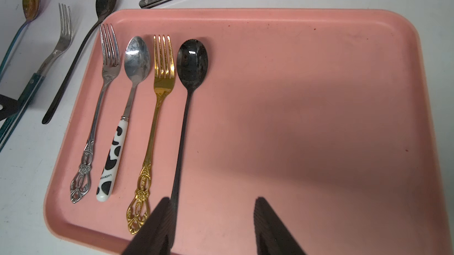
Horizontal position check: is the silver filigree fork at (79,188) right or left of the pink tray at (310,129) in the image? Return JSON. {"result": "left"}
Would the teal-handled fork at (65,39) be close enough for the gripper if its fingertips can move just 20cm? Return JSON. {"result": false}
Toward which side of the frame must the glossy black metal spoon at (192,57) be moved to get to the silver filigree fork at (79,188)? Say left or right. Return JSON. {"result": "left"}
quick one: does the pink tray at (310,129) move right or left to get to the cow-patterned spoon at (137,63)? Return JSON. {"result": "left"}
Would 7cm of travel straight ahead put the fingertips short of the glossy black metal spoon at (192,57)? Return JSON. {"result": true}
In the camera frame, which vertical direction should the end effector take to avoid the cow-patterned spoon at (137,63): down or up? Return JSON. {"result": "down"}
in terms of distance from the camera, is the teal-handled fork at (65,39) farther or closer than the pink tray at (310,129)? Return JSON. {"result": "farther"}
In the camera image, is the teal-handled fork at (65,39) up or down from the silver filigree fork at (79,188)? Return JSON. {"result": "up"}
